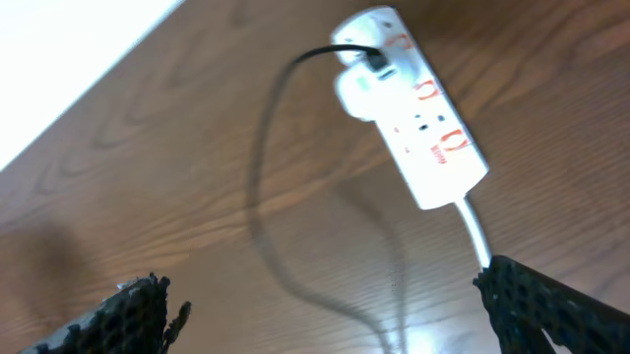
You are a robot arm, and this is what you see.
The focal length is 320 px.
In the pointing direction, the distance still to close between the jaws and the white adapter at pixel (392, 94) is 212 mm.
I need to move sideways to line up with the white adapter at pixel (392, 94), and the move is 69 mm right.
